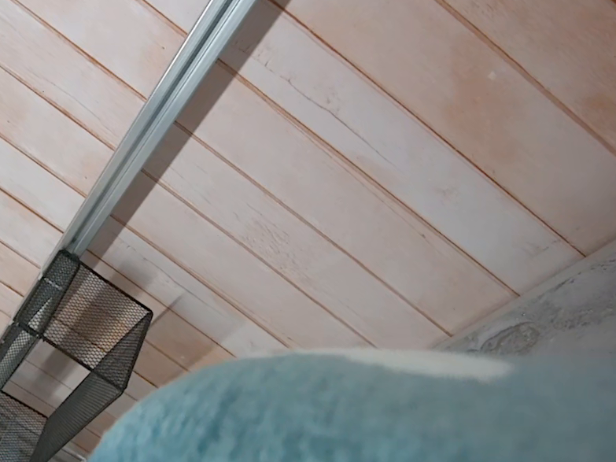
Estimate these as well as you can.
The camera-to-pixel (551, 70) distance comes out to 48.0 cm.
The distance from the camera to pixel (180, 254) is 61.1 cm.
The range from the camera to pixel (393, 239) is 58.3 cm.
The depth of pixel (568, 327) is 51.8 cm.
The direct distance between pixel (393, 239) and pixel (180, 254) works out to 23.3 cm.
